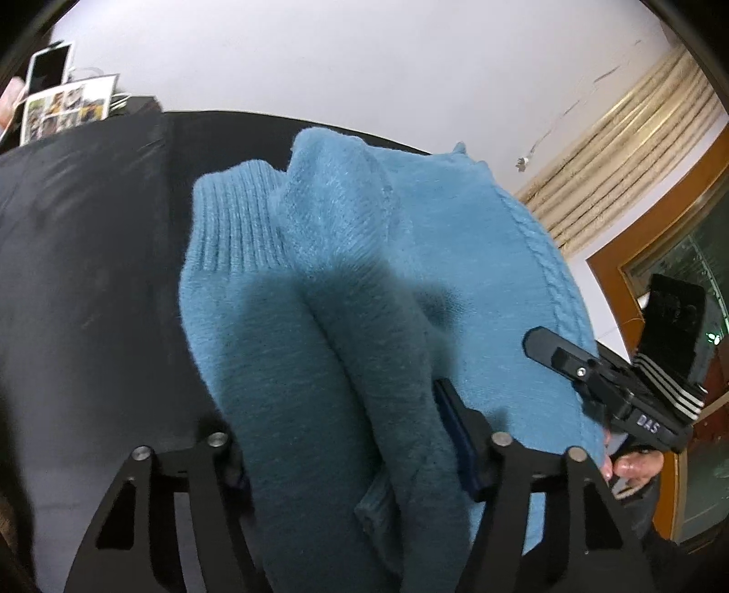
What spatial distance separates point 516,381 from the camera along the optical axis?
4.75 inches

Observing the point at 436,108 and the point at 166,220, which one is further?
the point at 436,108

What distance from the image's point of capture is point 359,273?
0.321 ft

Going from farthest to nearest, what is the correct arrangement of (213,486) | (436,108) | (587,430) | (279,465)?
(436,108), (587,430), (279,465), (213,486)

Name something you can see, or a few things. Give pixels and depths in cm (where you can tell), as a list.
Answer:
- teal knitted sweater (365,283): 9.7 cm
- black bed cover (91,274)

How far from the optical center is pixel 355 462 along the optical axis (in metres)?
0.088

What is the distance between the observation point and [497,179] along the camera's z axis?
962 mm

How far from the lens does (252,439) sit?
78 mm

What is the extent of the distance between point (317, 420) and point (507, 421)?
87 millimetres

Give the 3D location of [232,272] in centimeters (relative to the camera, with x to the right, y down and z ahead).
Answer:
(-4.9, -1.6, 10.0)

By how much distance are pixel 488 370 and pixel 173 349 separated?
158mm

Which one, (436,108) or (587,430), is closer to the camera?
(587,430)

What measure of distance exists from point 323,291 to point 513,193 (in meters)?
1.266

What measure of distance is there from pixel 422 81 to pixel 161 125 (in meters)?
0.746

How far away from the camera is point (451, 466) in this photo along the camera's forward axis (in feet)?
0.264

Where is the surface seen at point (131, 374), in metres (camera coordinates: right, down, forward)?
(-0.111, 0.029, 0.101)

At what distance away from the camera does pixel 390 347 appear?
0.093 metres

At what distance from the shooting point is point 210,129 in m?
0.209
